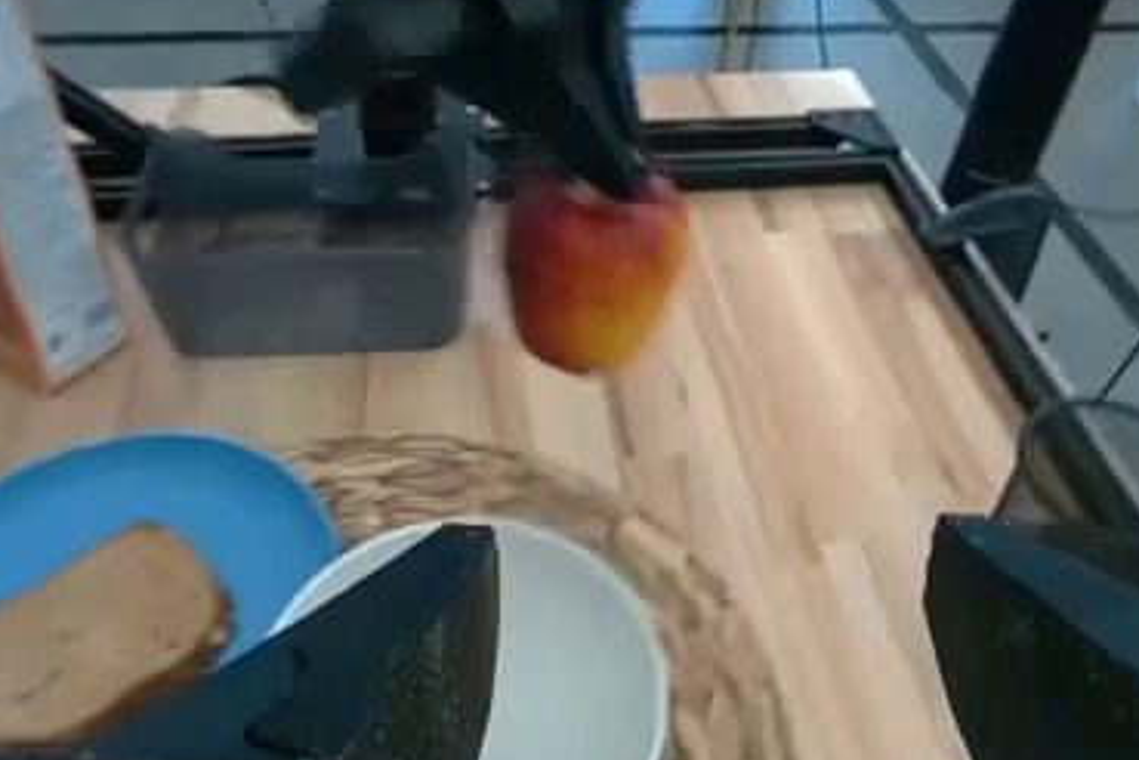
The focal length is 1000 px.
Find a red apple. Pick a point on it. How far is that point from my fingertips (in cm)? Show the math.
Where the fingertips would meet: at (728, 542), depth ≈ 10.9 cm
Red apple: at (594, 273), depth ≈ 36.0 cm
Forward = object depth - fingertip depth = 36.0 - 10.9 = 25.1 cm
Right of the fingertips ≈ -2.4 cm
Down from the fingertips ≈ -5.4 cm
Distance = sqrt(forward^2 + right^2 + down^2) = sqrt(25.1^2 + (-2.4)^2 + (-5.4)^2) = 25.8 cm
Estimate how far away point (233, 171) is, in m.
0.651
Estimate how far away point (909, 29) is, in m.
2.956
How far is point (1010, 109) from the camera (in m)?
1.603
